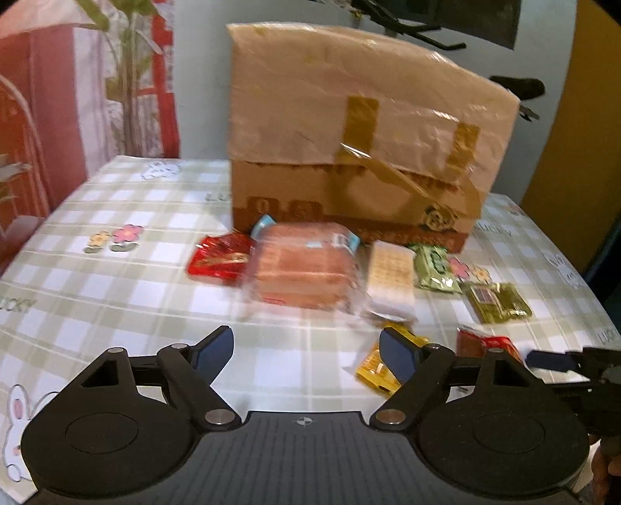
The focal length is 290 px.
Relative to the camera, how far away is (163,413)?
5.7 cm

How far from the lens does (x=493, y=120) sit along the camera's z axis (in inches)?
8.67

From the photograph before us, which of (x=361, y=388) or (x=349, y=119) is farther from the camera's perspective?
(x=349, y=119)

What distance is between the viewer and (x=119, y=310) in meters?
0.226

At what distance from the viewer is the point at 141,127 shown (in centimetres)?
57.0

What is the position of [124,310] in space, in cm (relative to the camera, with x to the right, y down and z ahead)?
(-16.6, 4.3, 22.7)

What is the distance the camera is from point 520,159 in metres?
1.000

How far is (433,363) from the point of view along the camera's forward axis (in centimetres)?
8.3

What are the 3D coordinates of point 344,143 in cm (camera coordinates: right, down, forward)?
(3.6, -10.8, 24.7)

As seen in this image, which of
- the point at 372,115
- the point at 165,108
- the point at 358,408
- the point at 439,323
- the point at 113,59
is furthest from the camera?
the point at 165,108

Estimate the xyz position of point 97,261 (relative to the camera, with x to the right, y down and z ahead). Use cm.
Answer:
(-23.3, -0.1, 26.5)

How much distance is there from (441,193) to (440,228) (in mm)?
48

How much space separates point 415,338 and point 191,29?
1181 mm

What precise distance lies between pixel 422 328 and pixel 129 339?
26.0 cm

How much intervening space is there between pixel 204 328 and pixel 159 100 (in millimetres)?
673

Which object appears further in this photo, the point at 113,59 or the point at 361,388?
the point at 113,59

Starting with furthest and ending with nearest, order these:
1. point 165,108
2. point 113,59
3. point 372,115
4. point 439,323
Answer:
1. point 165,108
2. point 113,59
3. point 439,323
4. point 372,115

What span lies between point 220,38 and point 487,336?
1254 millimetres

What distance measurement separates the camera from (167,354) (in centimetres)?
8.7

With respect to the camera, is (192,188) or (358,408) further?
(192,188)

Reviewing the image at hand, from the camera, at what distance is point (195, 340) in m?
0.218

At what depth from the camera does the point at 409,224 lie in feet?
1.011

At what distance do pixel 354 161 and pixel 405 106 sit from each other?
2.85 inches
